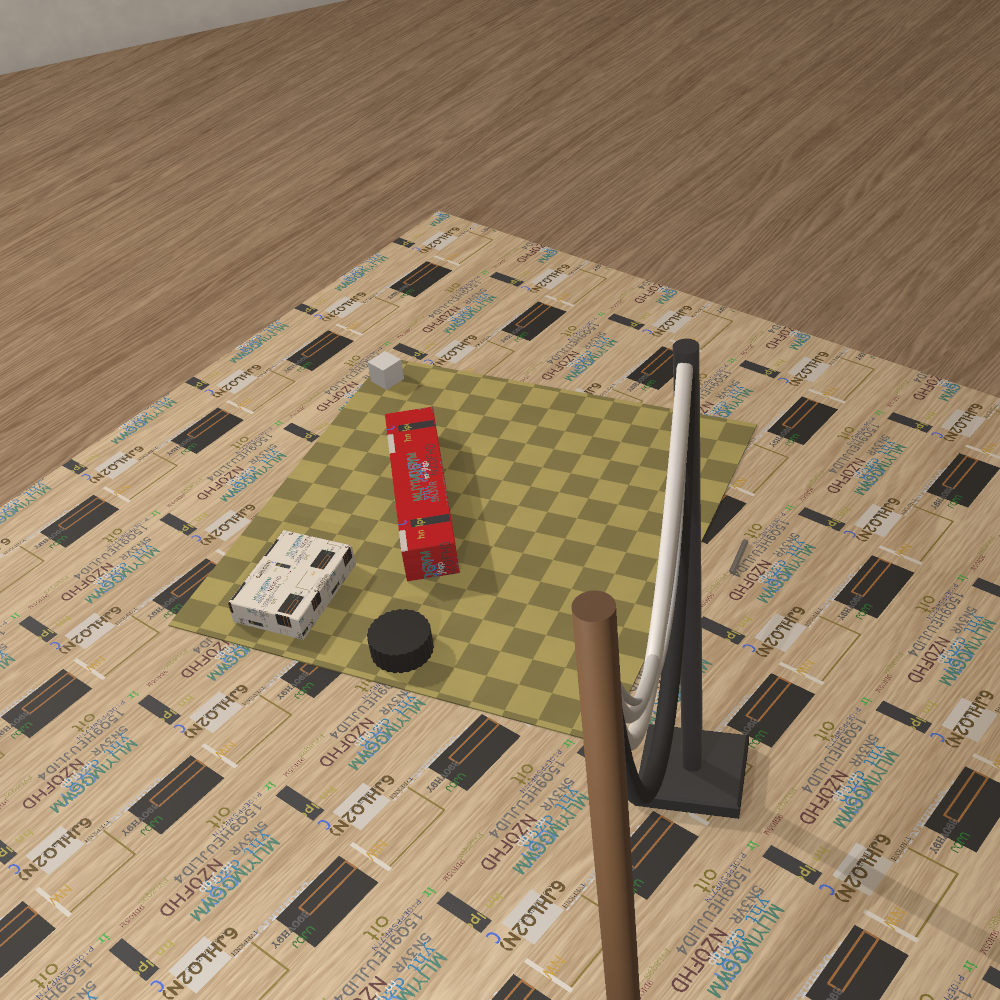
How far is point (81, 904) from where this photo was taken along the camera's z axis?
103.0 centimetres

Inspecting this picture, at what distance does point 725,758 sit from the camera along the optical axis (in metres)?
1.055

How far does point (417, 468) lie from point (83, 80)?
111.88 inches

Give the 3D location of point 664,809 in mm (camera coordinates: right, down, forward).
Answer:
(117, 221, 1042)

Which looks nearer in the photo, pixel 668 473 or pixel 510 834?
pixel 668 473

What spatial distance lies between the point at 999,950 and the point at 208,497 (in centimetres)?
78.7

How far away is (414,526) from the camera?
4.089 feet

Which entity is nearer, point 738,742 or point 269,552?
point 738,742

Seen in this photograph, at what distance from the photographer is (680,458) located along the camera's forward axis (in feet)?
2.664

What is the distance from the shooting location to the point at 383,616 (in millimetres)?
1189

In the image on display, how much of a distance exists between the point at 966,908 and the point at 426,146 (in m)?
2.604

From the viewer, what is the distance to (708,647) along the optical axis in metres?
1.159

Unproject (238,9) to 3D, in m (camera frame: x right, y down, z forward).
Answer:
(-0.702, -1.317, 3.917)

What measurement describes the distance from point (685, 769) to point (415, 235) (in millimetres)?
847

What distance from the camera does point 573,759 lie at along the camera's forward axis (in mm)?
1087

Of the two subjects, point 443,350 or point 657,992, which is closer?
point 657,992

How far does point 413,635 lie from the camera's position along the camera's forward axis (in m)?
1.169

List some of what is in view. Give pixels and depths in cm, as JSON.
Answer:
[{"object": "block", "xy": [385, 370], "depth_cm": 145.0}]
